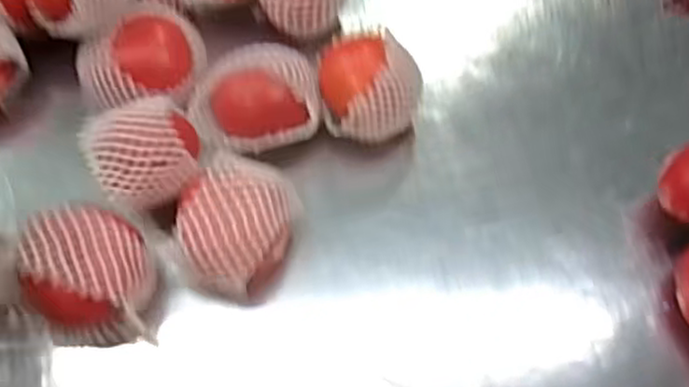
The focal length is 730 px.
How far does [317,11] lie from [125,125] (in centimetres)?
19.2

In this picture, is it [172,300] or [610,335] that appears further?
[172,300]

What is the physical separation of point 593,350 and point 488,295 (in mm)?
84

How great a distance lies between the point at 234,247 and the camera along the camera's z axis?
0.506 m

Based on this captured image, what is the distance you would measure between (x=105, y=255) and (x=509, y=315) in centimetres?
28.9

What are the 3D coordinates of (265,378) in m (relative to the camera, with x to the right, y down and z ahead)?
(-0.056, 0.133, 0.524)

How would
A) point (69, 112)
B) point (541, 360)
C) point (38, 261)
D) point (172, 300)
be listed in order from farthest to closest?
point (69, 112) → point (172, 300) → point (541, 360) → point (38, 261)

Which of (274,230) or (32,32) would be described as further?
(32,32)

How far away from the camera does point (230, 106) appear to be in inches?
22.50

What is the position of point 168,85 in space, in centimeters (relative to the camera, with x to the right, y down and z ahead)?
(-14.1, -8.7, 58.8)

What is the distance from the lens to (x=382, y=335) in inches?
20.99

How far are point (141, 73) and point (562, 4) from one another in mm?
383

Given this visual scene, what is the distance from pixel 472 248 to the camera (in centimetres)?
56.1

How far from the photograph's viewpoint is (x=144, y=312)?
1.743 feet

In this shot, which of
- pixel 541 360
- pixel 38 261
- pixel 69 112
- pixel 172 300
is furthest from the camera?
pixel 69 112

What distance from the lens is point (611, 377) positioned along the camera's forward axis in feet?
1.691

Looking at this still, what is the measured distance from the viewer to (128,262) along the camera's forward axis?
1.668 feet

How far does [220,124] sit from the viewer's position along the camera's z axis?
1.897 feet

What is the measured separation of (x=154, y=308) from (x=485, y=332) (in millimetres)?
245

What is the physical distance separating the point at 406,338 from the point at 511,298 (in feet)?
0.276

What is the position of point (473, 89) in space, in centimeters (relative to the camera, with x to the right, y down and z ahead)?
(11.2, -9.0, 62.7)

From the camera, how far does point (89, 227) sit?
495 millimetres
